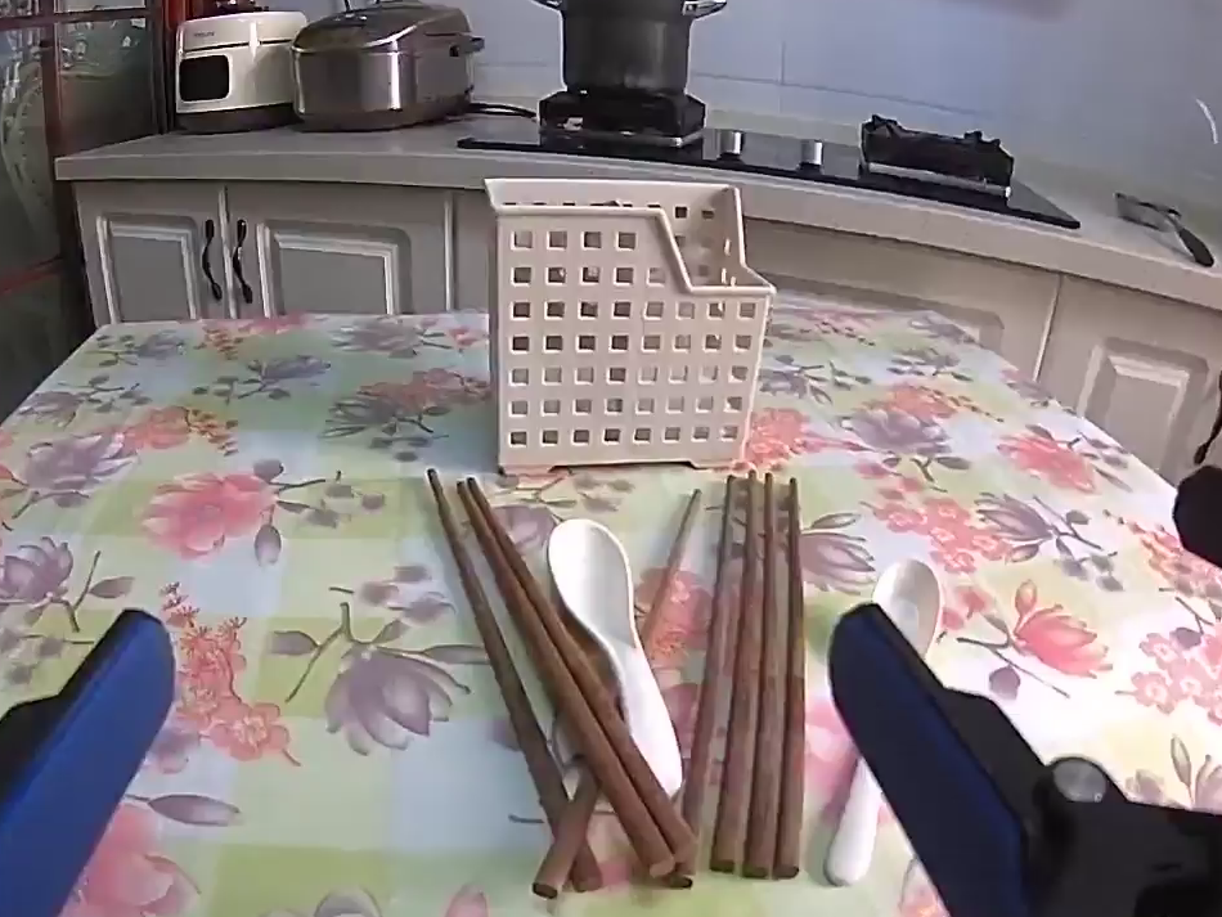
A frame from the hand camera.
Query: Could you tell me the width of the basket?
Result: Approximately 14.6 cm.
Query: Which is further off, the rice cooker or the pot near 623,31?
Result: The rice cooker is the more distant one.
